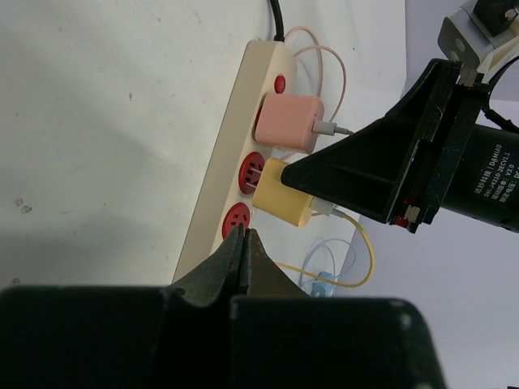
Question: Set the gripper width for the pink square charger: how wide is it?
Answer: 4.4 cm

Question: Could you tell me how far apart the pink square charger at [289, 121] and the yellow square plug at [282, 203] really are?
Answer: 6.2 cm

